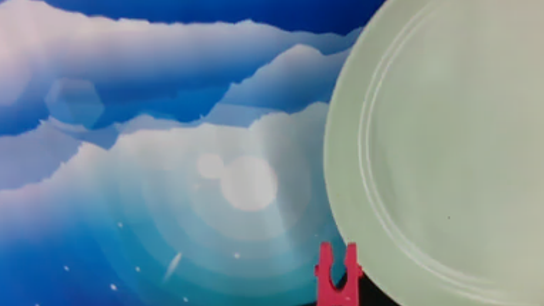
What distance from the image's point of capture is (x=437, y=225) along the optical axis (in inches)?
12.82

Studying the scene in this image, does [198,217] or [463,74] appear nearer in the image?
[463,74]

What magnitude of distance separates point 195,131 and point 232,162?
0.024 metres

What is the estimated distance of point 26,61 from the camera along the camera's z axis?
1.056 ft

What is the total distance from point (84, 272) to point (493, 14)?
245 mm

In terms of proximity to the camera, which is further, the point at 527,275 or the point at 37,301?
the point at 37,301

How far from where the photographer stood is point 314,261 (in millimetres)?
343

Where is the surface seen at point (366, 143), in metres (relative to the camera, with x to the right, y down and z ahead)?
(0.045, -0.005, 0.306)

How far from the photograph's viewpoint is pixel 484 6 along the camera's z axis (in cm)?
29.2

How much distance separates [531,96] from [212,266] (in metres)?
0.187

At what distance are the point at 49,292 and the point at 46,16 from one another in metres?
0.144

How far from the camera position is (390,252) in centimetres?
31.9

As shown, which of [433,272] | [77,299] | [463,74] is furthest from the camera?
[77,299]

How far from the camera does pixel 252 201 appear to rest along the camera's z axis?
0.336 m

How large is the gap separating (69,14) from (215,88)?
74 mm

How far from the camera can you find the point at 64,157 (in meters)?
0.334

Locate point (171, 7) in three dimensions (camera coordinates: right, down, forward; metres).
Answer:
(-0.046, -0.068, 0.312)

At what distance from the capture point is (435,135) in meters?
0.313

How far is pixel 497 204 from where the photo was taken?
0.323m

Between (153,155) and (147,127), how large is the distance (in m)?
0.015

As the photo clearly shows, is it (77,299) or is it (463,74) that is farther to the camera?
(77,299)

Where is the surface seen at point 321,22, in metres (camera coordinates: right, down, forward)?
(0.024, -0.062, 0.309)

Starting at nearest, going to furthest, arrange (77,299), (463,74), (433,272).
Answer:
(463,74) < (433,272) < (77,299)
